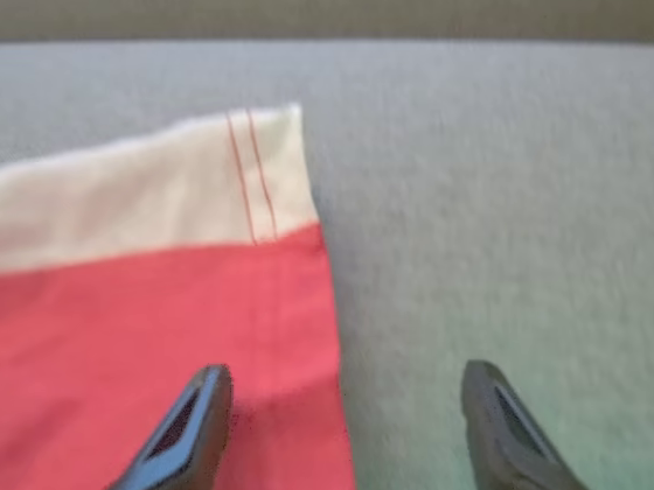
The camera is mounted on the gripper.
The distance between the lens and the surface at (644,433) is 101 mm.
Looking at the surface at (642,470) and the surface at (464,22), what sits nearer the lens is the surface at (642,470).
The surface at (347,162) has a depth from the camera of 156 mm.
When the surface at (133,15) and the surface at (575,92) are compared by distance to the camera, the closer is the surface at (575,92).
Along the camera's viewing axis, the surface at (202,2) is 374 mm out.
The surface at (575,92) and the surface at (347,162) are 64 mm apart.
